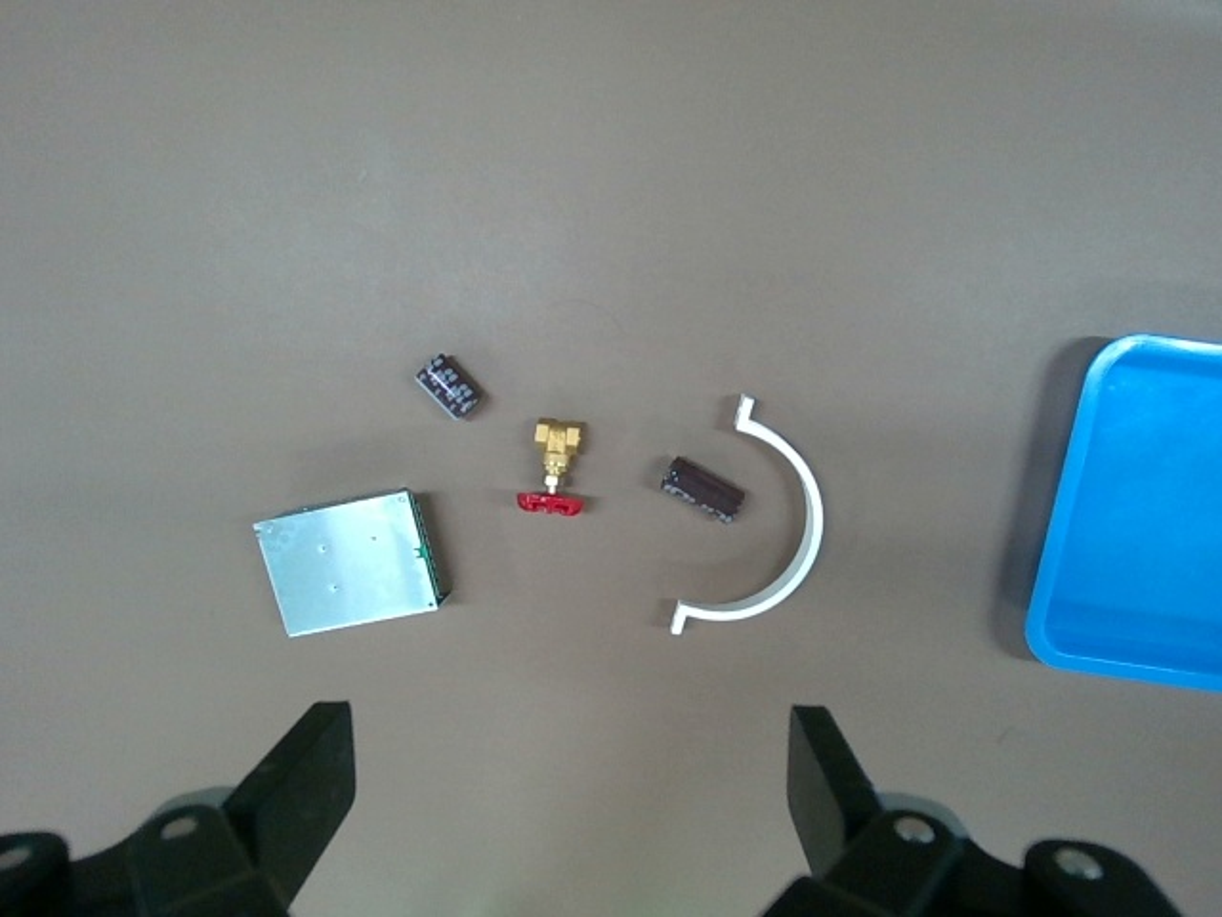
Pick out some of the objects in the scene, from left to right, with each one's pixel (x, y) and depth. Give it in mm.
- silver metal box: [367, 558], 583 mm
- brass valve: [558, 442], 576 mm
- white curved plastic handle: [804, 558], 583 mm
- blue plastic tray: [1129, 579], 594 mm

